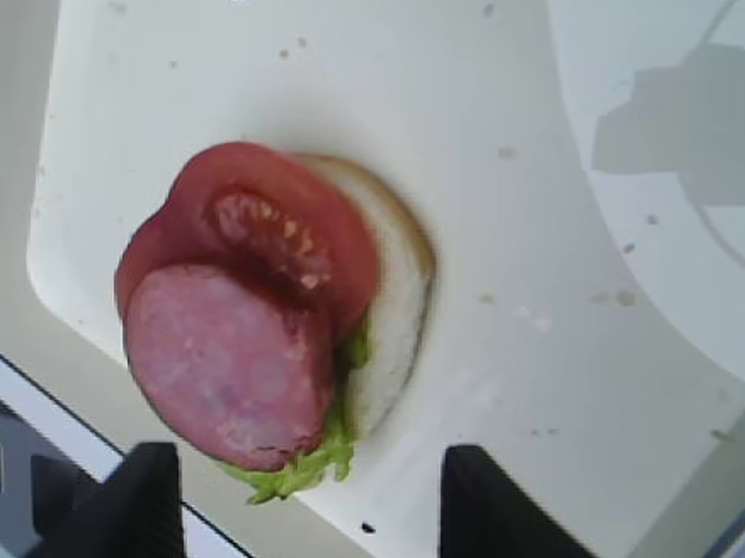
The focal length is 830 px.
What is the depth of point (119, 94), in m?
0.270
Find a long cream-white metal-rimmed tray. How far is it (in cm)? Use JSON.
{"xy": [601, 118], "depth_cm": 19.0}
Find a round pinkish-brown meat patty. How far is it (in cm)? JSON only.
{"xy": [230, 361], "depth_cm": 22.3}
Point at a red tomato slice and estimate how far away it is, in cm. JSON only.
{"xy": [245, 208], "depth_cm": 21.5}
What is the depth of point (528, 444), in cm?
23.2
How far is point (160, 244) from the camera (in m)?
0.229
